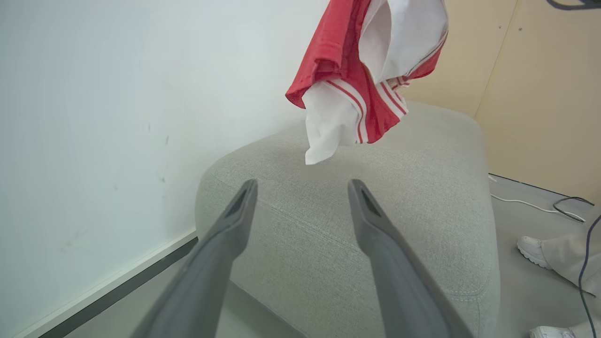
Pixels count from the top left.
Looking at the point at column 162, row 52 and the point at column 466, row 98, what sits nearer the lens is the point at column 162, row 52.
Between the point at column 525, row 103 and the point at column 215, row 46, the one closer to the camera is the point at column 215, row 46.
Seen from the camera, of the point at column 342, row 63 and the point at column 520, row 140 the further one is the point at column 520, row 140.
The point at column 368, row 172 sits 16.9 inches from the camera.
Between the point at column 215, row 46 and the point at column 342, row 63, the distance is 15.5 inches.
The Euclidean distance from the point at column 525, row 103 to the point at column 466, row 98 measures 10.6 inches.
